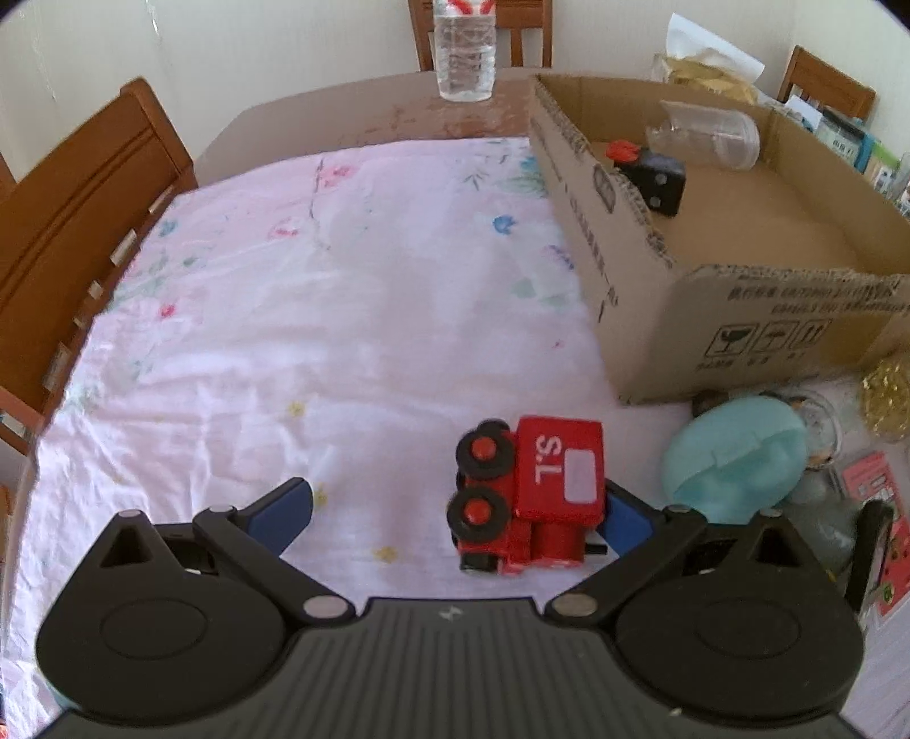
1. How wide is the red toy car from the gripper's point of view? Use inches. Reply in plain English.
Close to 1.8 inches.
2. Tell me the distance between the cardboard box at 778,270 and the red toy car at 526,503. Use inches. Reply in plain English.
I get 4.5 inches.
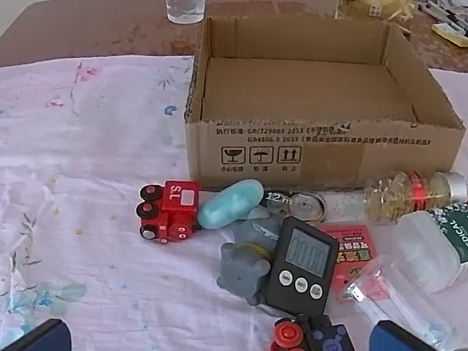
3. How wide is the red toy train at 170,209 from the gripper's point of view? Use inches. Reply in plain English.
Close to 1.9 inches.
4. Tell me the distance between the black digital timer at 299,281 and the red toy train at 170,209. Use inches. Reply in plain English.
I get 4.7 inches.
